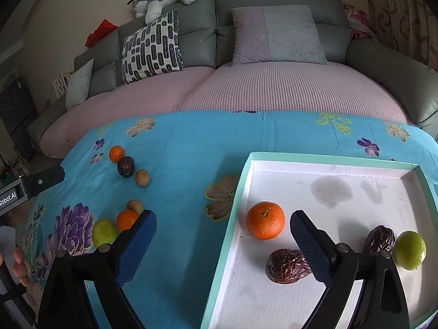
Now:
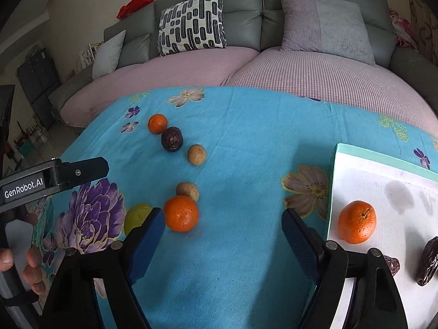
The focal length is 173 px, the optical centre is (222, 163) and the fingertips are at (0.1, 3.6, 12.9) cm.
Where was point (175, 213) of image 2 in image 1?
[123, 222]
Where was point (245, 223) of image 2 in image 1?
[174, 228]
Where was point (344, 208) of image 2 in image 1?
[250, 210]
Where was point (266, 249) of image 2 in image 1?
[189, 246]
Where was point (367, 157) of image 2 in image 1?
[285, 160]
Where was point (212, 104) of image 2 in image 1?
[159, 131]
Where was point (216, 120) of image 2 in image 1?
[161, 146]
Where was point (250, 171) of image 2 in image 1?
[181, 186]
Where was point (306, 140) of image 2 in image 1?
[232, 153]
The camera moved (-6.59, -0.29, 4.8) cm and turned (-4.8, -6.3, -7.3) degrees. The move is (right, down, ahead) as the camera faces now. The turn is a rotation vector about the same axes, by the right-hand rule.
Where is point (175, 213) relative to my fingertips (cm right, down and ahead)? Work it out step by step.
In image 1: (123, 222)
Lens distortion: too large to triangulate
Depth ≈ 14.8 cm
Right of the camera ≈ -4.2 cm
Down from the camera ≈ 4.4 cm
From the fingertips = (right, down, depth) − fingertips = (-4.2, 4.4, 14.8) − (0.1, 3.6, 12.9) = (-4.3, 0.8, 1.9) cm
Between the fingers? no
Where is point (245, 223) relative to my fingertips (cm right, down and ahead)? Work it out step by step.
In image 1: (174, 228)
Lens distortion: too large to triangulate
Depth ≈ 15.6 cm
Right of the camera ≈ 2.2 cm
Down from the camera ≈ 5.7 cm
From the fingertips = (right, down, depth) − fingertips = (2.2, 5.7, 15.6) − (0.1, 3.6, 12.9) = (2.1, 2.1, 2.7) cm
Between the fingers? no
